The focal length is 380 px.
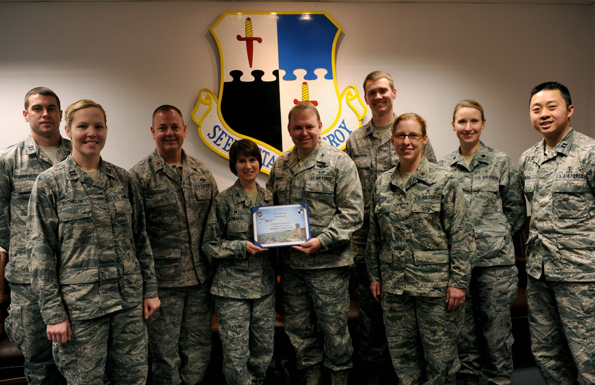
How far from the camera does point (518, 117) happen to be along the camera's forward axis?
3951 millimetres

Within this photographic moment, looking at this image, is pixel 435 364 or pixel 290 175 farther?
pixel 290 175

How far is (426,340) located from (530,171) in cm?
127

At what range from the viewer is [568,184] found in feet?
7.36

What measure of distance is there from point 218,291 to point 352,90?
226cm

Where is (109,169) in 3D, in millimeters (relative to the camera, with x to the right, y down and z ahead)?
(-1002, -122, 2045)

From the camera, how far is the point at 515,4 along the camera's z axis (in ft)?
12.8

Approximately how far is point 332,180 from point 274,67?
1.56 m

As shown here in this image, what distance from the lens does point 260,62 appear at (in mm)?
3525

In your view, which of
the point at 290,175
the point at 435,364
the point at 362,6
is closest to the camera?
the point at 435,364

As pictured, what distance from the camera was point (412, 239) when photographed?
7.36 ft

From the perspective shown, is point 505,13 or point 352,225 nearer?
point 352,225

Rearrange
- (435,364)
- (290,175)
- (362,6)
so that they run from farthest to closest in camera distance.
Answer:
(362,6) → (290,175) → (435,364)

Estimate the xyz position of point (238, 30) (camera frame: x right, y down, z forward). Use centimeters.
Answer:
(-53, -146, 348)

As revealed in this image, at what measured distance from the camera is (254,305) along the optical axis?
2.41m

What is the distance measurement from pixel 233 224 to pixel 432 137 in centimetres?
236

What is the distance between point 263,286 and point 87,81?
8.19ft

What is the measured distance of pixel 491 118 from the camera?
3918mm

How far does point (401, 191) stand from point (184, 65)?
2.32 m

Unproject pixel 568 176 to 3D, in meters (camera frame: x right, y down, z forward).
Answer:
(1.59, -0.09, 2.26)

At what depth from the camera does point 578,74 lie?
401 cm

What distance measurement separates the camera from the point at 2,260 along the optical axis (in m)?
3.09

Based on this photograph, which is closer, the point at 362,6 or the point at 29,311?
the point at 29,311
